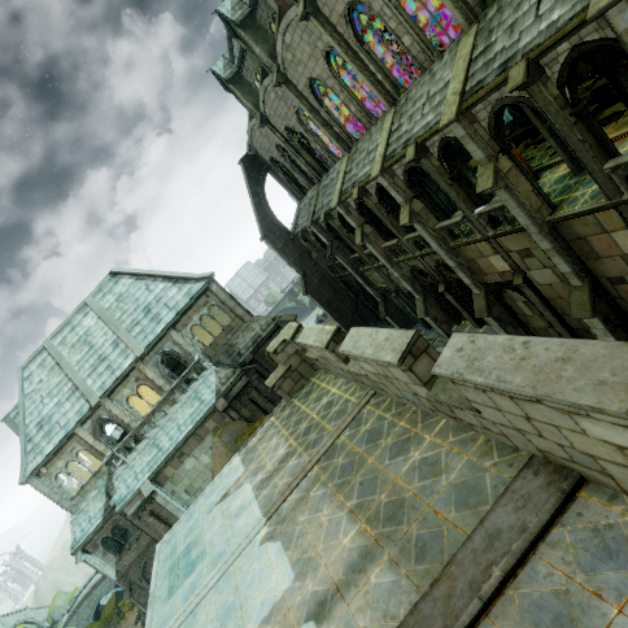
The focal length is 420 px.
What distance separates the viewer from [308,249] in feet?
128

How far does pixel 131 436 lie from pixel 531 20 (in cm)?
2718

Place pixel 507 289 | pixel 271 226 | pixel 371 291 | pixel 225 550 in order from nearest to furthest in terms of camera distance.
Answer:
pixel 225 550 < pixel 507 289 < pixel 371 291 < pixel 271 226

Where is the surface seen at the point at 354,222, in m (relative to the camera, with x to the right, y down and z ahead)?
(2.52, -5.87, 28.12)

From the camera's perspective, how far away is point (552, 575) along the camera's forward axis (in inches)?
183

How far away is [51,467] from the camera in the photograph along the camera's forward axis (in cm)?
2588

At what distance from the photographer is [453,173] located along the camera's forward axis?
19497mm

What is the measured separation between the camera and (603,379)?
3779mm

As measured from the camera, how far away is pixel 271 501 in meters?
10.1

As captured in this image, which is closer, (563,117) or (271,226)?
(563,117)

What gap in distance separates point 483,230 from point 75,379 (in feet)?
88.2

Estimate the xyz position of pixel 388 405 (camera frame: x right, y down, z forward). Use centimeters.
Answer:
(167, 212, 957)

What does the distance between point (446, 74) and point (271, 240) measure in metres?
22.7

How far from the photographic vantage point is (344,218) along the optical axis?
101ft

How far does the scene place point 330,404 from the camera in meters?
11.9

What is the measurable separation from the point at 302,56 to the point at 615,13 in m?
17.3

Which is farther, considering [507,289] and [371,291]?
[371,291]

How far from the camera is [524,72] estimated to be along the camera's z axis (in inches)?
525

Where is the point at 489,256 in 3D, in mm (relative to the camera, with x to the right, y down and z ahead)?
(8516, -2734, 21659)

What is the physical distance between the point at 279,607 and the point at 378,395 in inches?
200

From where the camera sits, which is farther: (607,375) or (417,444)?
(417,444)

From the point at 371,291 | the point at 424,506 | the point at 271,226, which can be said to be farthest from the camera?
the point at 271,226

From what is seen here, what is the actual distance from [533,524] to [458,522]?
106 cm
